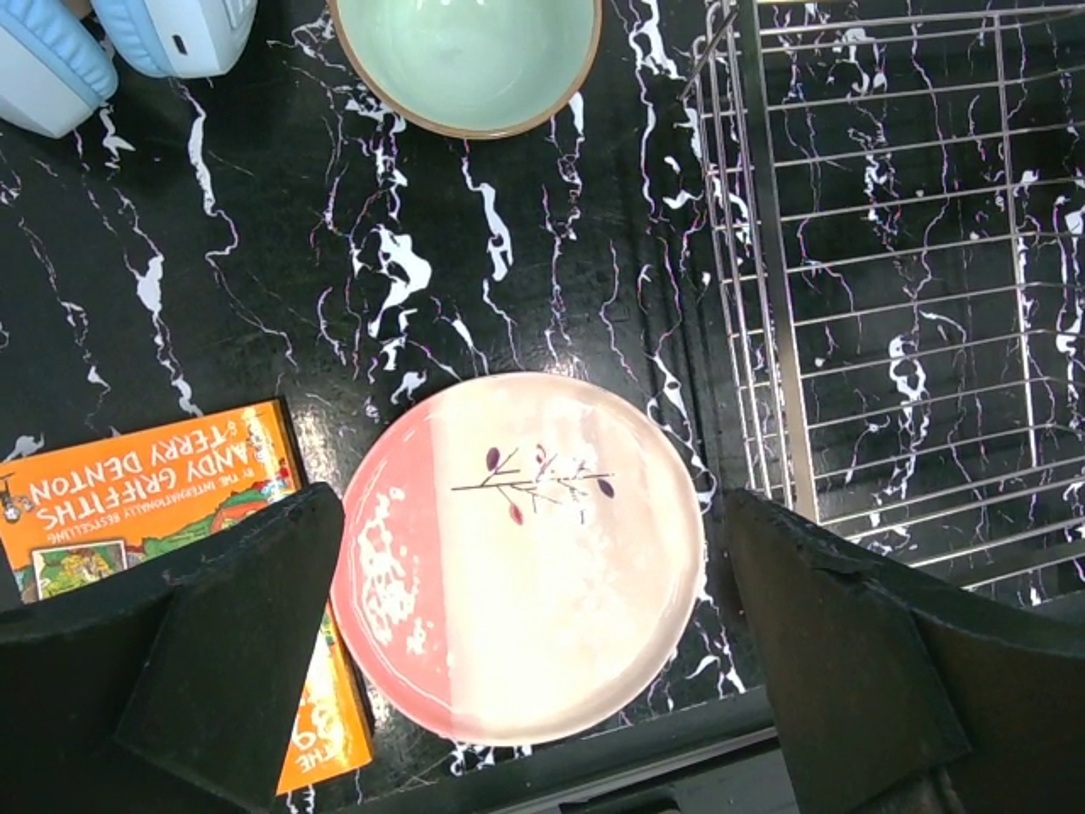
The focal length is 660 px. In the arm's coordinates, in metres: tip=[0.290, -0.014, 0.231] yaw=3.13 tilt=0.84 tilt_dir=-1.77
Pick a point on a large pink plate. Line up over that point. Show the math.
Large pink plate: pixel (521, 572)
Going straight down, the gripper lands at: (460, 430)
Offset right in the image: about 0.035 m
Offset up in the image: about -0.080 m
Image right, in the arm's axes = (cos(yaw), sin(yaw)) = (cos(3.13), sin(3.13)) = (-1.000, 0.012)
Image up, in the arm's axes = (-sin(yaw), cos(yaw)) = (-0.012, -1.000)
Move = offset right * image right + offset up * image up = 0.035 * (-1.000, 0.012) + (-0.080) * (-0.012, -1.000) = (-0.034, 0.080) m
Target = tip + move = (0.290, -0.014) + (-0.034, 0.080) = (0.256, 0.066) m
Distance to move = sqrt((-0.034)^2 + 0.080^2) = 0.087 m
Lined up already (within 0.02 m)? 0.087 >= 0.02, so no
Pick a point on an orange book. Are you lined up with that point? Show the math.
Orange book: pixel (99, 507)
Going straight down, the gripper lands at: (460, 430)
Offset right in the image: about -0.171 m
Offset up in the image: about -0.035 m
Image right, in the arm's axes = (cos(yaw), sin(yaw)) = (cos(3.13), sin(3.13)) = (-1.000, 0.012)
Image up, in the arm's axes = (-sin(yaw), cos(yaw)) = (-0.012, -1.000)
Move = offset right * image right + offset up * image up = -0.171 * (-1.000, 0.012) + (-0.035) * (-0.012, -1.000) = (0.171, 0.033) m
Target = tip + move = (0.290, -0.014) + (0.171, 0.033) = (0.461, 0.019) m
Distance to move = sqrt(0.171^2 + 0.033^2) = 0.174 m
Lined up (within 0.02 m)? 0.174 >= 0.02, so no
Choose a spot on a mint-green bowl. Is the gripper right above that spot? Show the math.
Mint-green bowl: pixel (472, 68)
Going straight down, the gripper lands at: (460, 430)
Offset right in the image: about 0.002 m
Offset up in the image: about 0.181 m
Image right, in the arm's axes = (cos(yaw), sin(yaw)) = (cos(3.13), sin(3.13)) = (-1.000, 0.012)
Image up, in the arm's axes = (-sin(yaw), cos(yaw)) = (-0.012, -1.000)
Move = offset right * image right + offset up * image up = 0.002 * (-1.000, 0.012) + 0.181 * (-0.012, -1.000) = (-0.004, -0.181) m
Target = tip + move = (0.290, -0.014) + (-0.004, -0.181) = (0.286, -0.195) m
Distance to move = sqrt((-0.004)^2 + (-0.181)^2) = 0.181 m
Lined up (within 0.02 m)? 0.181 >= 0.02, so no
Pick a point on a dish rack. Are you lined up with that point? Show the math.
Dish rack: pixel (894, 160)
Going straight down, the gripper lands at: (460, 430)
Offset right in the image: about 0.267 m
Offset up in the image: about 0.168 m
Image right, in the arm's axes = (cos(yaw), sin(yaw)) = (cos(3.13), sin(3.13)) = (-1.000, 0.012)
Image up, in the arm's axes = (-sin(yaw), cos(yaw)) = (-0.012, -1.000)
Move = offset right * image right + offset up * image up = 0.267 * (-1.000, 0.012) + 0.168 * (-0.012, -1.000) = (-0.269, -0.165) m
Target = tip + move = (0.290, -0.014) + (-0.269, -0.165) = (0.021, -0.179) m
Distance to move = sqrt((-0.269)^2 + (-0.165)^2) = 0.316 m
Lined up (within 0.02 m)? 0.316 >= 0.02, so no
